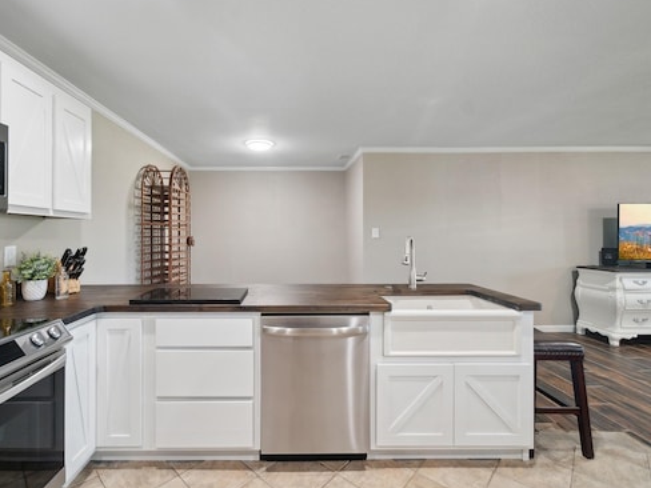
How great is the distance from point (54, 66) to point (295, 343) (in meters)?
2.37

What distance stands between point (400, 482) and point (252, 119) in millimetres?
3053

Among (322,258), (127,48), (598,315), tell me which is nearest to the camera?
(127,48)

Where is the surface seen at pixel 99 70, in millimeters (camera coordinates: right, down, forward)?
(-1508, -1163, 2334)

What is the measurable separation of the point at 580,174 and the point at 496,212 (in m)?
1.20

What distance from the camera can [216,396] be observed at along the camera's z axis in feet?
6.28

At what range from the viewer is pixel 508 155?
14.4 ft

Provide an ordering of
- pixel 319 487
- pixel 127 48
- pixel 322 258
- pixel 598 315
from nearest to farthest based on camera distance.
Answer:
pixel 319 487, pixel 127 48, pixel 598 315, pixel 322 258

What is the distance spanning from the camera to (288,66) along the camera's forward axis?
228 centimetres

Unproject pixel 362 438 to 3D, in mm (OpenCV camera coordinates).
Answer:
(204, 1073, 1914)

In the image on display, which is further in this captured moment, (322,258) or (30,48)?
(322,258)

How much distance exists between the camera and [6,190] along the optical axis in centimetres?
156

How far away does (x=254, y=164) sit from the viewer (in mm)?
5394

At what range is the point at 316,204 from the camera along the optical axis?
5669 mm

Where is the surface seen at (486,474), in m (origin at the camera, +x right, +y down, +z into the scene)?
(0.85, 1.22, 1.82)

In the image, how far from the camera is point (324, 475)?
1833 mm

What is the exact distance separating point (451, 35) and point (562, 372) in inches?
120

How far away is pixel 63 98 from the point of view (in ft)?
6.82

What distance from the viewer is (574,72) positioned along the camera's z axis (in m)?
2.40

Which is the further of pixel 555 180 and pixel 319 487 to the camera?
pixel 555 180

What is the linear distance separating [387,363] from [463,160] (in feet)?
11.0

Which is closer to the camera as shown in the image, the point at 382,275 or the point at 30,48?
the point at 30,48

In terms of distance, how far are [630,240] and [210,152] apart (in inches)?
212
